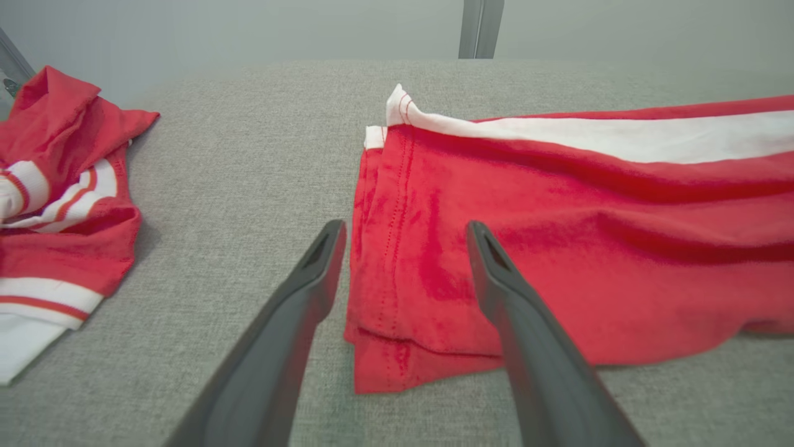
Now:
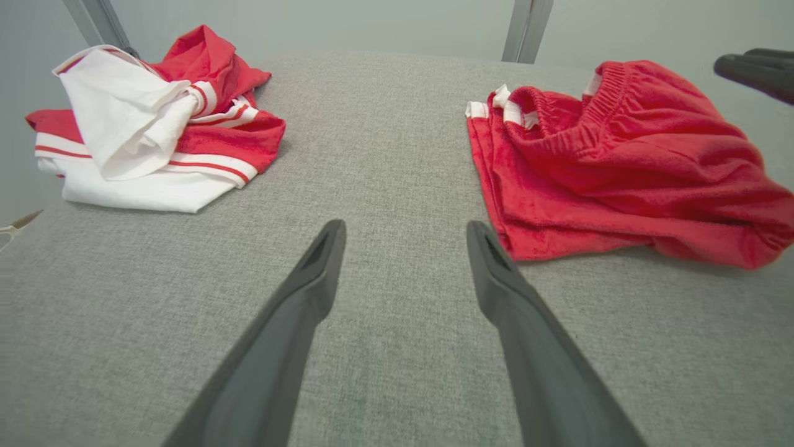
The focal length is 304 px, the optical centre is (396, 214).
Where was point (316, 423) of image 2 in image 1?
out of view
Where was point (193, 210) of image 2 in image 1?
[5, 379]
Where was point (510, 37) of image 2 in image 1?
[466, 22]
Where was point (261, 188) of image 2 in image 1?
[106, 325]
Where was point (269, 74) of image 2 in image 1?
[156, 115]
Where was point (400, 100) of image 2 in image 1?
[321, 139]
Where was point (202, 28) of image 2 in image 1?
[46, 71]
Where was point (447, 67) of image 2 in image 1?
[387, 77]
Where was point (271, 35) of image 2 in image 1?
[195, 45]
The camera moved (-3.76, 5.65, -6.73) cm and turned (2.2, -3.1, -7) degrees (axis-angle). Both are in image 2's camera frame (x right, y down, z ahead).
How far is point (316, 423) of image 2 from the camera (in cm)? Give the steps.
Same point in image 1: out of view, so can't triangulate
Depth ≈ 12.4 cm
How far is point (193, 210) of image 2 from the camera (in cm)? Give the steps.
Same point in image 1: (5, 379)
Lens distortion: too large to triangulate
Depth ≈ 18.6 cm
